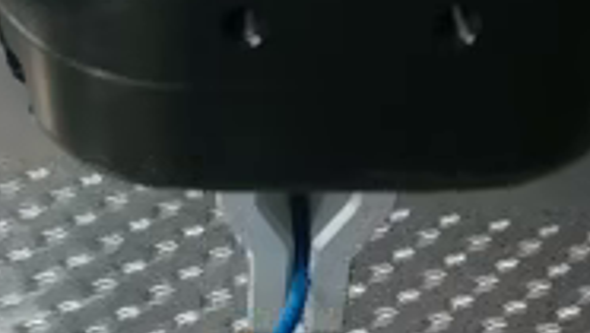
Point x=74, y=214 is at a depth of 35 centimetres.
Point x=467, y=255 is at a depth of 37 centimetres.
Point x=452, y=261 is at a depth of 37 centimetres.
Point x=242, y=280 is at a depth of 34 centimetres.
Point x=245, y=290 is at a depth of 34 centimetres.
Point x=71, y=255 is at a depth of 33 centimetres.
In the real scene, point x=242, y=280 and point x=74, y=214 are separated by 7 centimetres, point to point.
